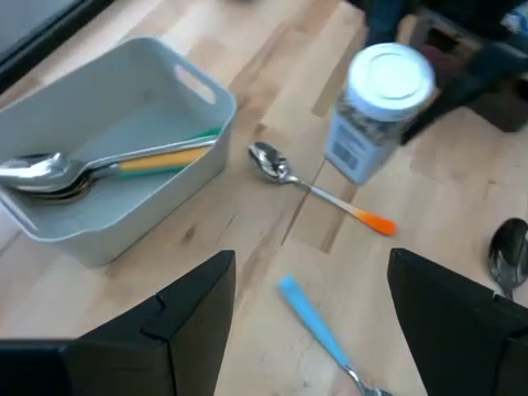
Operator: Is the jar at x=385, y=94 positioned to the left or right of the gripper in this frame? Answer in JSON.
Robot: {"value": "right"}
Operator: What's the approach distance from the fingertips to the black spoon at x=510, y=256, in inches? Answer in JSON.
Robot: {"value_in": 8.0}
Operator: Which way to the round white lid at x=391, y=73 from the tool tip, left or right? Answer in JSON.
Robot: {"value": "right"}
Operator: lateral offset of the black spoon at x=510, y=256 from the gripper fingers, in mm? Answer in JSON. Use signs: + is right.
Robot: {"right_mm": 209}
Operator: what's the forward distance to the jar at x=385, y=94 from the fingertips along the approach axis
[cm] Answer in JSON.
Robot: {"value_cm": 10.5}
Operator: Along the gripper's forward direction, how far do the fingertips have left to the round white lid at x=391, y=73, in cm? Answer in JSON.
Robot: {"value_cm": 11.4}
